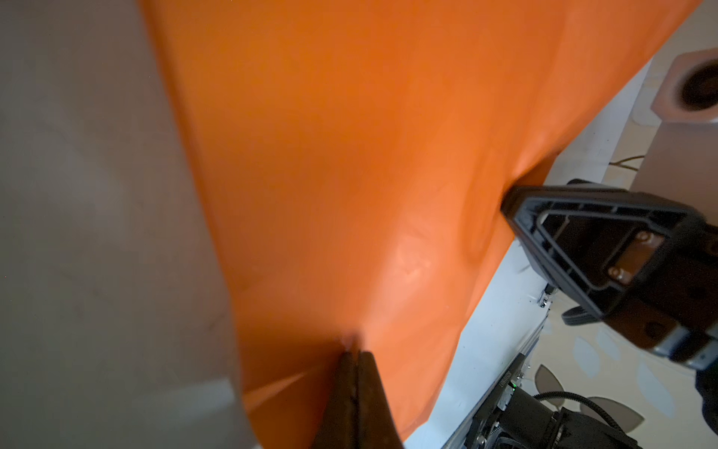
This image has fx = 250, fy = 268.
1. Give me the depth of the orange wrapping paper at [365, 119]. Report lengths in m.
0.05 metres.
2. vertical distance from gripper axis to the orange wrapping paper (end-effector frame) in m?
Up 0.08 metres.
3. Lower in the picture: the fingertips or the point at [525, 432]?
The point at [525, 432].
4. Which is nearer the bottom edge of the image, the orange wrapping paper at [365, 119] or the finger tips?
The finger tips.
